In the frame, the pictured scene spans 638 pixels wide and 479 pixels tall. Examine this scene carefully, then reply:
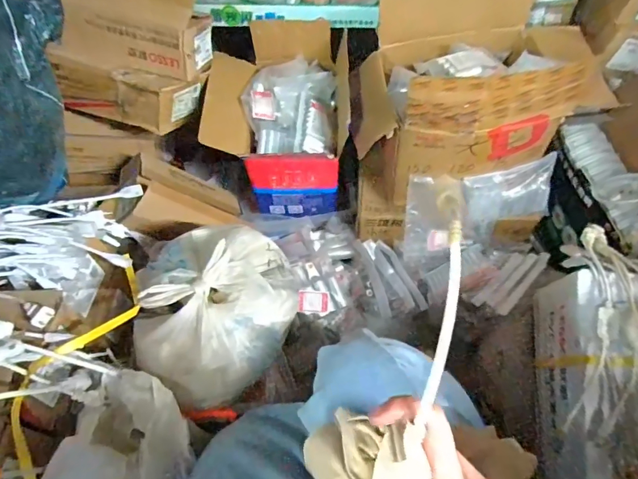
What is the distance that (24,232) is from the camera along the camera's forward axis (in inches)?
25.52

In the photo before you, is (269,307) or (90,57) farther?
(90,57)

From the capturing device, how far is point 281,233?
110.1 centimetres

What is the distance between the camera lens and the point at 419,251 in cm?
99.6

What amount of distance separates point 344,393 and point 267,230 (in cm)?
66.8

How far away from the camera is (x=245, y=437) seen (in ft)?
1.871

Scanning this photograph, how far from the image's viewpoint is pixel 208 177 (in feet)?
3.847

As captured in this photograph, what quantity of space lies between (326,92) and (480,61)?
34.7cm

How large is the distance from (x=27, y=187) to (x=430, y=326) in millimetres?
850

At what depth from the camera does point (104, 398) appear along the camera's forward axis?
1.893 feet

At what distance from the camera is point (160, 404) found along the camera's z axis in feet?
1.857

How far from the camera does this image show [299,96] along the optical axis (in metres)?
0.970

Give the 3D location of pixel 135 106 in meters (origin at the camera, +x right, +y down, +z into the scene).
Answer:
(-0.391, -0.284, 0.901)

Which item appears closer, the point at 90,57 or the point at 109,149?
the point at 90,57

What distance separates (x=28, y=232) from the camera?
0.649 meters

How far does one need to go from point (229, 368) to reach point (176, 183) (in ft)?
1.676

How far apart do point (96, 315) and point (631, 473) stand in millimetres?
864

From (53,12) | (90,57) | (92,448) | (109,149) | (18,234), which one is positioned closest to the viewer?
(92,448)

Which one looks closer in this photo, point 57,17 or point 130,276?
point 130,276

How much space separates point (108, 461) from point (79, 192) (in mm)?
709

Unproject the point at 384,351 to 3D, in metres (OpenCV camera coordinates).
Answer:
(0.083, 0.141, 0.535)

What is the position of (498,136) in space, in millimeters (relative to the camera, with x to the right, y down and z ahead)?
(352, -201, 826)

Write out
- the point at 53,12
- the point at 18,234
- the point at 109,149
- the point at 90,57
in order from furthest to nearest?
the point at 109,149
the point at 90,57
the point at 53,12
the point at 18,234
